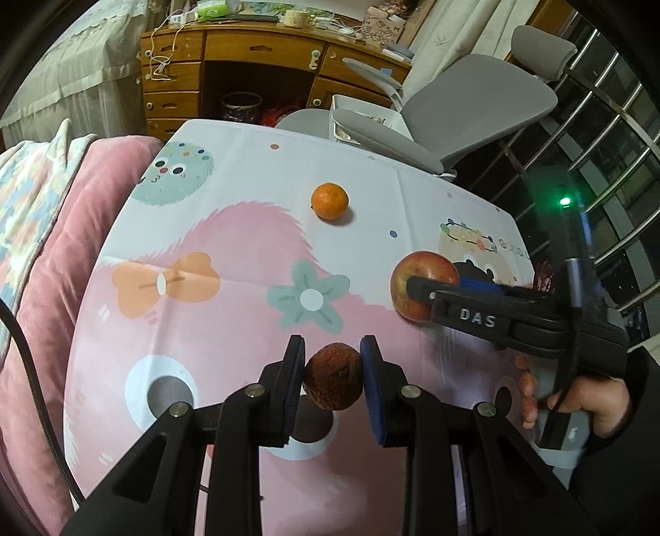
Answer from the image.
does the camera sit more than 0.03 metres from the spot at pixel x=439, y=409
yes

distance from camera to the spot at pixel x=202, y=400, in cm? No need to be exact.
around 16 centimetres

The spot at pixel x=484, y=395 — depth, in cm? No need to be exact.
around 23 centimetres

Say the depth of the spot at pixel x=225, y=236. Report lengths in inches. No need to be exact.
around 9 inches

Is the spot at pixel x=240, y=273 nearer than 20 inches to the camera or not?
yes

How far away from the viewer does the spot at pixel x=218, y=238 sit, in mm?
around 228 millimetres

